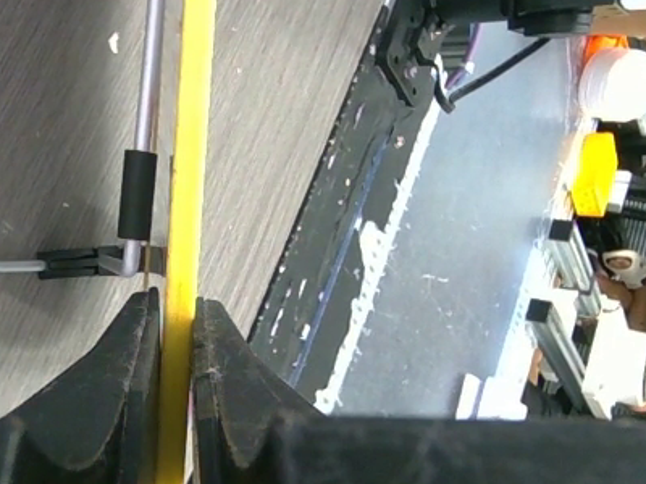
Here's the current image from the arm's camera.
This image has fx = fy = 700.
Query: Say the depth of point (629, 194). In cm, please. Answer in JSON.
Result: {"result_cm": 407.8}
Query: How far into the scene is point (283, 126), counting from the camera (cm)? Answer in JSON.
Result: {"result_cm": 45.5}
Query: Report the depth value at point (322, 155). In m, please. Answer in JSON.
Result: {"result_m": 0.497}
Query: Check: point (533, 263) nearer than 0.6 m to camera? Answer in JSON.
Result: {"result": false}
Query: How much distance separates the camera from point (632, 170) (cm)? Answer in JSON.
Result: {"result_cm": 394.1}
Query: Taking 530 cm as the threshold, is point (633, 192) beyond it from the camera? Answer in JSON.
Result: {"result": false}
